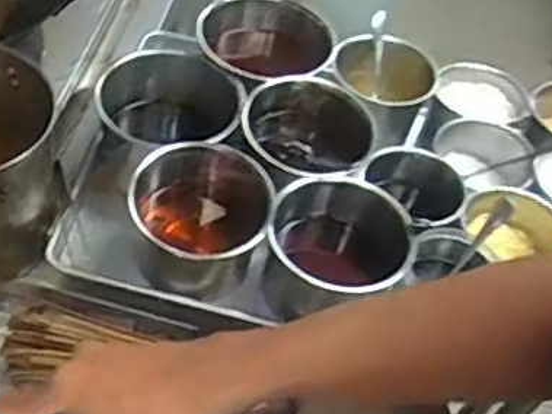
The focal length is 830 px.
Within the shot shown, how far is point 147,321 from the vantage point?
3.145ft

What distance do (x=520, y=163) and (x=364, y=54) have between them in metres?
0.24

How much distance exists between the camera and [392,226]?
0.92m

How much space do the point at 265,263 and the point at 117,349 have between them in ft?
1.30

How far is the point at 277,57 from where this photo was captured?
1.17 m

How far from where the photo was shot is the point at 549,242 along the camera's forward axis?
1.01 m

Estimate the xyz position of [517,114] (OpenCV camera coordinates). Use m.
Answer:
(0.302, -0.115, 1.139)

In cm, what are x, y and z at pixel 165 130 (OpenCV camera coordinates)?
(-15.2, -10.2, 111.9)

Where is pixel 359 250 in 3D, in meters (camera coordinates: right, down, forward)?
(0.087, 0.048, 0.935)

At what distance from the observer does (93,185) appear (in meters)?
1.03

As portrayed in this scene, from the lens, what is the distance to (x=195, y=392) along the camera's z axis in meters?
0.51

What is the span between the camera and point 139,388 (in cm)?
50.4

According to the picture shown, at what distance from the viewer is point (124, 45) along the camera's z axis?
140.6 centimetres

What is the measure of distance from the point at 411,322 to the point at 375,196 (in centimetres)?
44.8

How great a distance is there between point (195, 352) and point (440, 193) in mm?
571

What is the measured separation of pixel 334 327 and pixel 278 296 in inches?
15.90

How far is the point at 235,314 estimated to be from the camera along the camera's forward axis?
0.91 m

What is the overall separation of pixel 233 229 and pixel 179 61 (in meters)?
0.21
